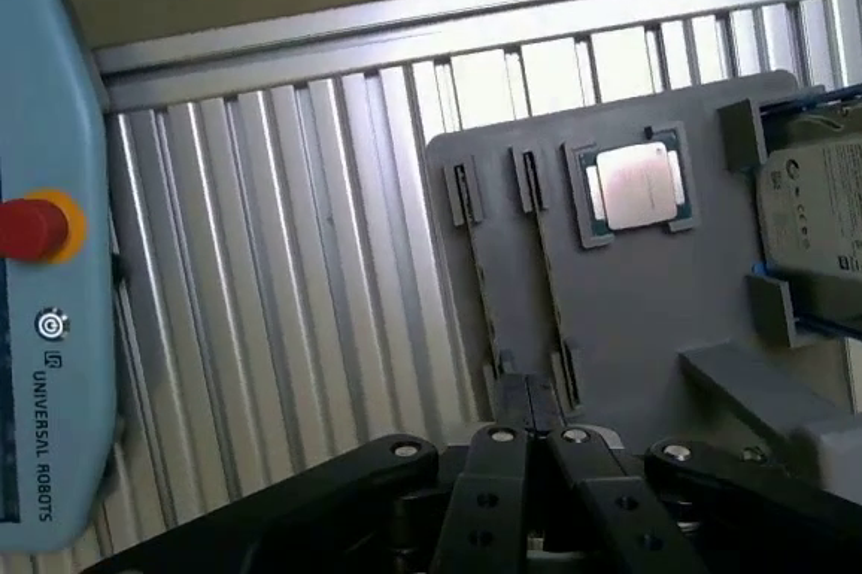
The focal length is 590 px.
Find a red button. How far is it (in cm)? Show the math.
Position in the image: (35, 230)
Opposite edges: (34, 199), (34, 260)
Size in pixels = 260 - 199 = 61 px
Actual size ~ 2.8 cm
Depth = focal length * actual size / size in pixels = 590 * 2.8 / 61 = 27.1 cm
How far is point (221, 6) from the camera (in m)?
1.15
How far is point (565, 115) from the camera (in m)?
0.32
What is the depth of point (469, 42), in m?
0.33
